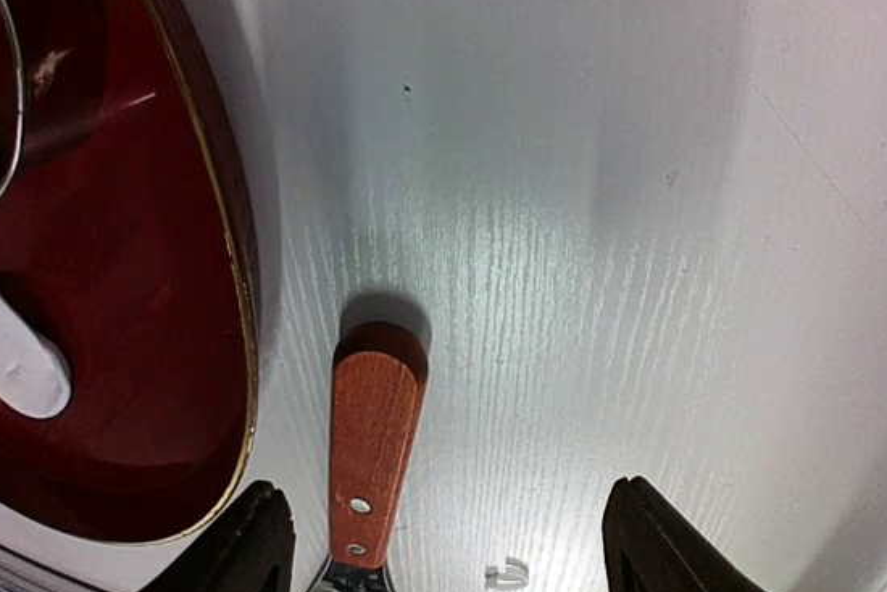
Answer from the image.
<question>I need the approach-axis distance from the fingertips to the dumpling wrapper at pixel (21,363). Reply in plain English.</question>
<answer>Measured along the approach axis, the fingertips are short of the dumpling wrapper at pixel (21,363) by 2.6 in.</answer>
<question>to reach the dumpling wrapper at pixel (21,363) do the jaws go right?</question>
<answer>No</answer>
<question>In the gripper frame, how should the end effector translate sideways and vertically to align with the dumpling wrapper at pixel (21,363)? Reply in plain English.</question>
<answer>To line the gripper up with the dumpling wrapper at pixel (21,363) in its own frame, it should move 6.8 in to the left and 1.4 in down.</answer>
